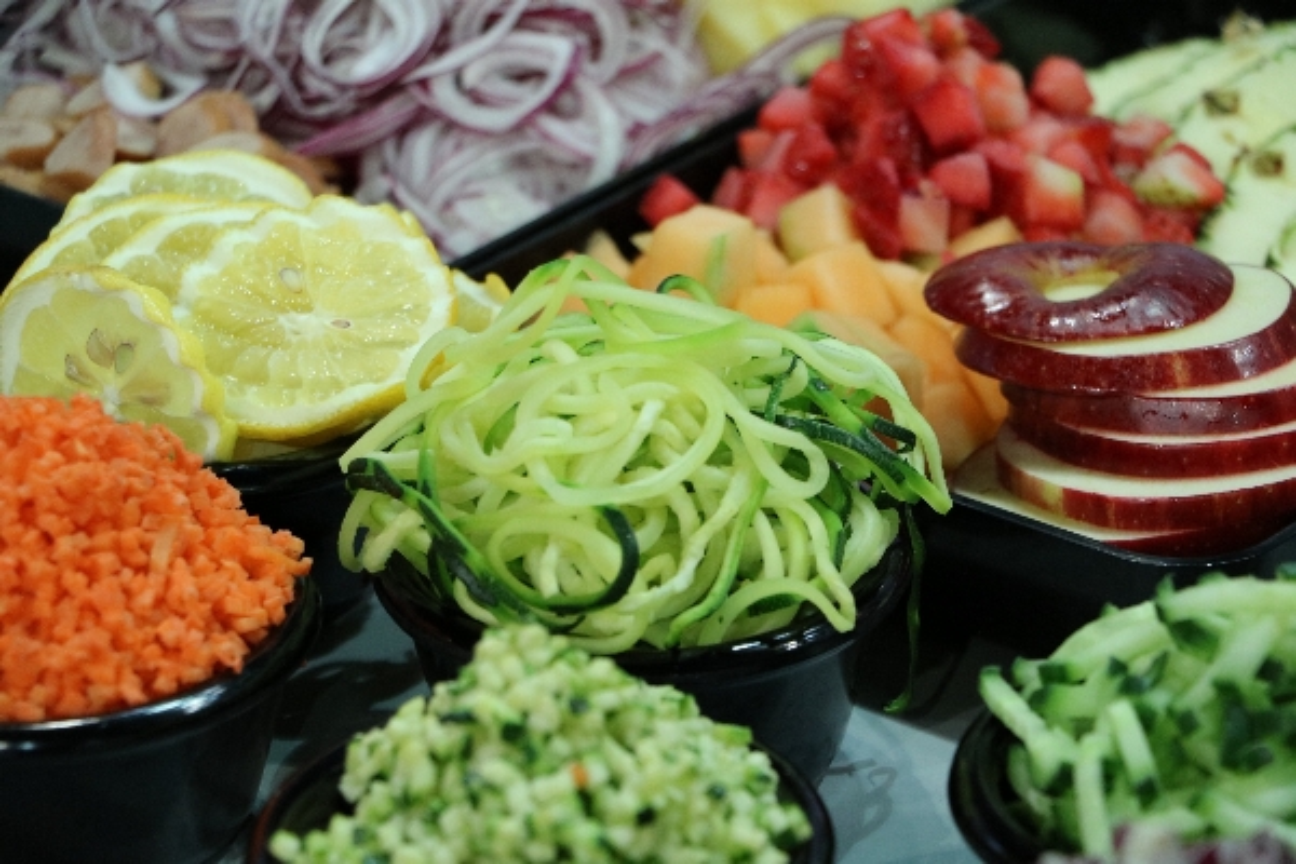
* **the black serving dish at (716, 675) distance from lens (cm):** 43.5
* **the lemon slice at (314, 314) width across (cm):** 5.8
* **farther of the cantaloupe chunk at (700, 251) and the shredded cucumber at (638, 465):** cantaloupe chunk
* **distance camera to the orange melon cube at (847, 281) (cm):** 60.9
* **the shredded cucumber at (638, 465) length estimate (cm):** 11.8
